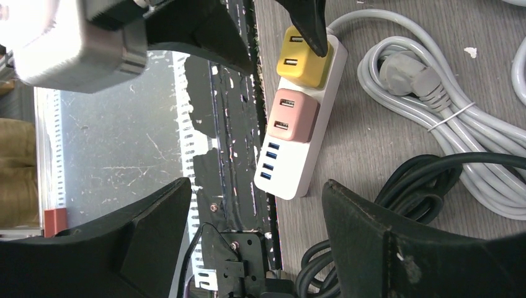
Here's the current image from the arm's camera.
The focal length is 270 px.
**Question:** If a horizontal line sweeps up the photo from its bottom edge, which would it touch first, the yellow plug or the white power strip?
**Answer:** the white power strip

**Question:** If this picture were rotated 90 degrees counterclockwise, which of the white power strip or the yellow plug would be further left?
**Answer:** the yellow plug

